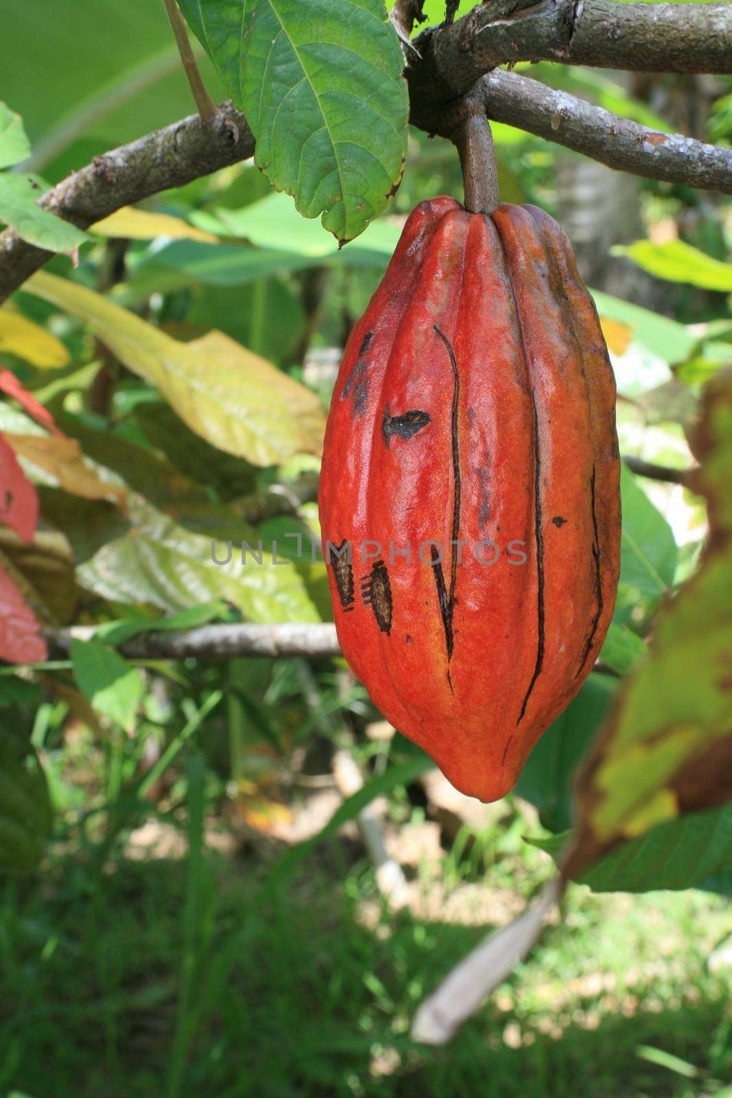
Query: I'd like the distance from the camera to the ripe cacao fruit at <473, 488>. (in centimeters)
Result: 40.4 centimeters.
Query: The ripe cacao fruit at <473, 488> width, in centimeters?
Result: 8.4 centimeters.
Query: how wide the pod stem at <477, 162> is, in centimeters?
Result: 1.1 centimeters.
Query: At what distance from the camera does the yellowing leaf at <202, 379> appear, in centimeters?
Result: 70.6 centimeters.
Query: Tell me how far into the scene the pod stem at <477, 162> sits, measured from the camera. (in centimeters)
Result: 43.5 centimeters.
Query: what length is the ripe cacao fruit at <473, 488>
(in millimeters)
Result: 164 millimeters.
